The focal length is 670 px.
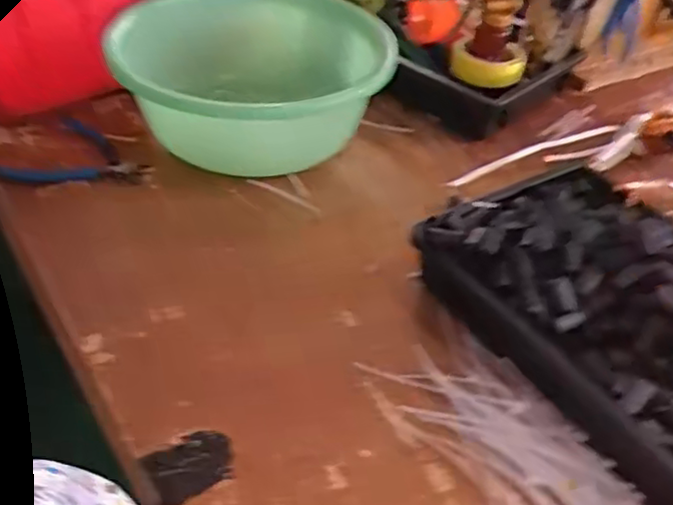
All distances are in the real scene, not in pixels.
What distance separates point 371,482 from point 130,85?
0.423m

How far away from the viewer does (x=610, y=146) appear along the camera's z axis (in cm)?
79.5

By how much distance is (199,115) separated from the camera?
0.620 meters

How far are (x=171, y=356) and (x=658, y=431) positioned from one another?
0.379 meters

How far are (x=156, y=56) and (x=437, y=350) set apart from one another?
0.550m

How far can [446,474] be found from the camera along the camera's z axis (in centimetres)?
48.7

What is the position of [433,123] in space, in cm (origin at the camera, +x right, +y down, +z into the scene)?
(12.4, -16.6, 85.3)

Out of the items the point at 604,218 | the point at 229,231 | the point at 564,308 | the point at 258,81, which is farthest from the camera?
the point at 258,81

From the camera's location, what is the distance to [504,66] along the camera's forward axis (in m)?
0.846

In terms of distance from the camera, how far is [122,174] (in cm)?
69.5

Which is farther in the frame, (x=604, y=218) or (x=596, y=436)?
(x=604, y=218)

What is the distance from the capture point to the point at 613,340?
1.710 ft

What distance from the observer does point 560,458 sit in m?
0.493

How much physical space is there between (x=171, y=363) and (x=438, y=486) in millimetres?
233

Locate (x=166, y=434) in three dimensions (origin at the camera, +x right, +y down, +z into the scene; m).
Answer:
(-0.124, 0.133, 0.491)

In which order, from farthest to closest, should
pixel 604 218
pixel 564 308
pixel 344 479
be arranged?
1. pixel 604 218
2. pixel 564 308
3. pixel 344 479

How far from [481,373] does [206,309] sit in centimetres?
24.1

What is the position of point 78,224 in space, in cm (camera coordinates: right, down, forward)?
(-25.1, -2.7, 65.7)

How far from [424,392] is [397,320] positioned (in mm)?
84

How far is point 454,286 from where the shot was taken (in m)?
0.574

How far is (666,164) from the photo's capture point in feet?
2.708

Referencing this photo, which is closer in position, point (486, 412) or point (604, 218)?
point (486, 412)

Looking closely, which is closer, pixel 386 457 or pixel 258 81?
pixel 386 457
